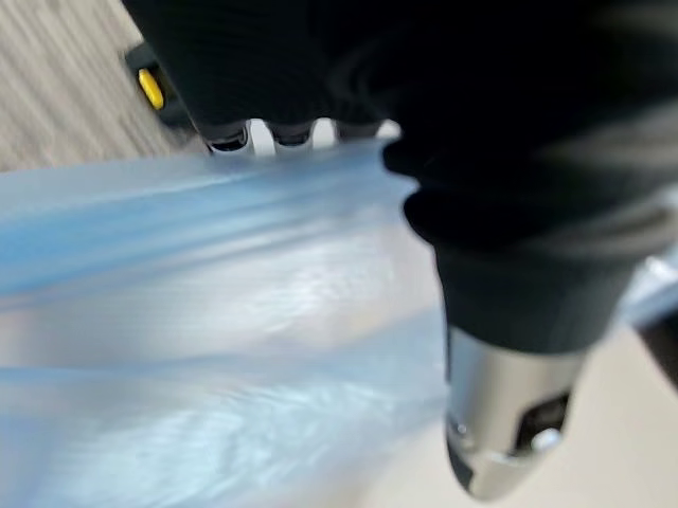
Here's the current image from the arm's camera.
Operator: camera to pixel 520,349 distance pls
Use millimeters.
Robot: 61
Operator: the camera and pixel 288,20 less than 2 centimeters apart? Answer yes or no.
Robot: no
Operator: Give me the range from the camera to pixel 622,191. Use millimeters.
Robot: 45
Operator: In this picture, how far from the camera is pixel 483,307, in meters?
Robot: 0.060
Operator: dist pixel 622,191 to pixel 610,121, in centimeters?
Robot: 1.0
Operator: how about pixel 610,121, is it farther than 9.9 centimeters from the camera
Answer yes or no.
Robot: no
